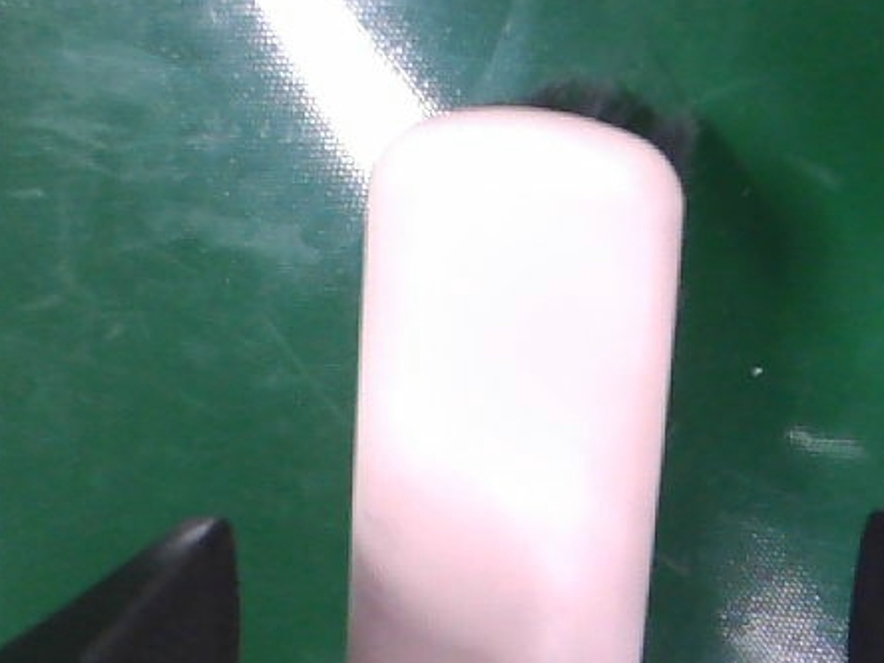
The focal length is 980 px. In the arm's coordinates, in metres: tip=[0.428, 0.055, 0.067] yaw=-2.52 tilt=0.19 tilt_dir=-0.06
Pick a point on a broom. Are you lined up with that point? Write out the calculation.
Broom: at (518, 492)
Spot straight below the gripper: (545, 588)
Gap right in the picture ~ -0.003 m
Gap up in the picture ~ 0.012 m
Picture right, in the arm's axes = (cos(yaw), sin(yaw)) = (cos(-2.52), sin(-2.52)) = (-0.813, -0.582)
Picture up, in the arm's axes = (-sin(yaw), cos(yaw)) = (0.582, -0.813)
Move = gap right * picture right + gap up * picture up = -0.003 * (-0.813, -0.582) + 0.012 * (0.582, -0.813) = (0.009, -0.008) m
Goal = tip + move = (0.428, 0.055) + (0.009, -0.008) = (0.437, 0.047) m
Distance to move = sqrt(0.009**2 + (-0.008)**2) = 0.012 m
Lined up (within 0.02 m)? 0.012 < 0.02, so yes
